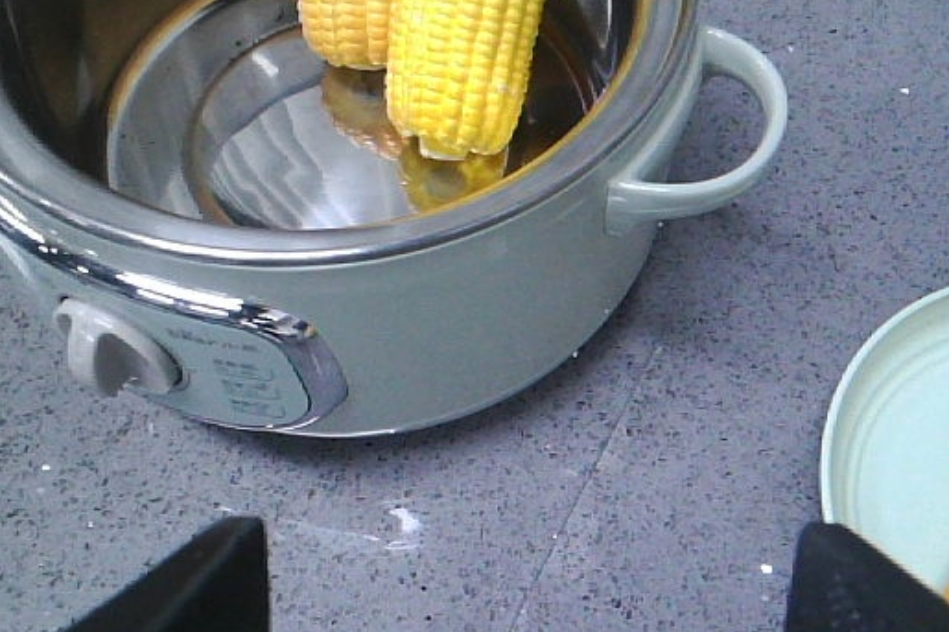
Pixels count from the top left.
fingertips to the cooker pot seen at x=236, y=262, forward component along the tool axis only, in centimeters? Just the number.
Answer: 12.9
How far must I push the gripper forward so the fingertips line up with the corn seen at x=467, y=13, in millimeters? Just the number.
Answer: 225
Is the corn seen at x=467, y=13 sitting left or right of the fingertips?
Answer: left
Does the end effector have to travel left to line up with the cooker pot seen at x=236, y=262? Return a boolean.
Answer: True
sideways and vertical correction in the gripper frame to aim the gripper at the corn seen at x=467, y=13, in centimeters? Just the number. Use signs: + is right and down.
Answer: (-2.3, -6.9)
